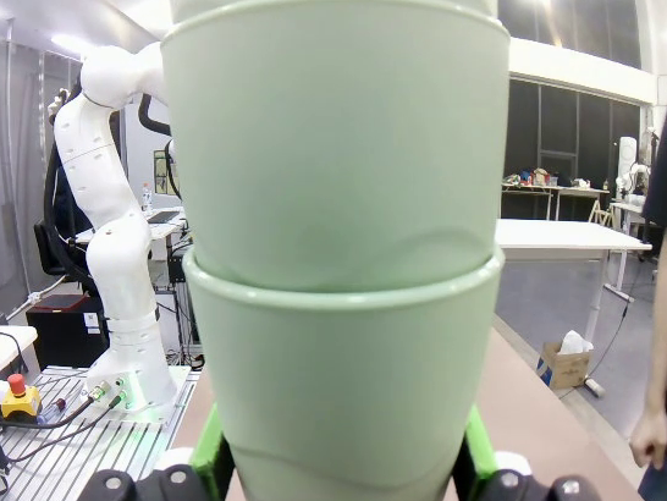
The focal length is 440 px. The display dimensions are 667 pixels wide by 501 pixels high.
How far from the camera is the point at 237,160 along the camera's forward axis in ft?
0.209

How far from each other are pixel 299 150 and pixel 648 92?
778.1 centimetres

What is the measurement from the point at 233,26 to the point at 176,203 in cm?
343.3

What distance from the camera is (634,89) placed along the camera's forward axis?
543.6 cm

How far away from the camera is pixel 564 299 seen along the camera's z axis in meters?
3.732

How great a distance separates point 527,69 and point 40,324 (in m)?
6.499

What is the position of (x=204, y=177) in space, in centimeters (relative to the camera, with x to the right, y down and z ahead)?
(-2.1, -1.2, 6.9)

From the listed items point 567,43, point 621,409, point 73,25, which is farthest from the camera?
point 567,43

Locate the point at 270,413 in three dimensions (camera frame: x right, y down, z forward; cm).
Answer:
(-1.2, 3.1, 7.8)

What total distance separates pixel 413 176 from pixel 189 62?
0.128 feet

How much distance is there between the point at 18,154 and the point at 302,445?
4301 millimetres

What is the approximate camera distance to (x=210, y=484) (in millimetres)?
91

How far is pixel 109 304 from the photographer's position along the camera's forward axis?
775mm

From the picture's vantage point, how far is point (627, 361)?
8.246 ft

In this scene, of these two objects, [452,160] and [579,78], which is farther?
[579,78]

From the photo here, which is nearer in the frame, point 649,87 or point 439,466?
point 439,466

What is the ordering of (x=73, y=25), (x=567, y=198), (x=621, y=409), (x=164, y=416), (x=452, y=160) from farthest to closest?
(x=567, y=198), (x=73, y=25), (x=621, y=409), (x=164, y=416), (x=452, y=160)

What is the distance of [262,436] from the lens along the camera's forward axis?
0.082m

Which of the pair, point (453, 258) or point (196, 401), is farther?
point (196, 401)

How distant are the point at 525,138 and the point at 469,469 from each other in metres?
7.092

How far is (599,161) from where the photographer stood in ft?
20.436

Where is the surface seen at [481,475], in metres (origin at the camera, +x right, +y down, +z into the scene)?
(0.036, 0.053, 0.090)

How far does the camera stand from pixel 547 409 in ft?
1.996
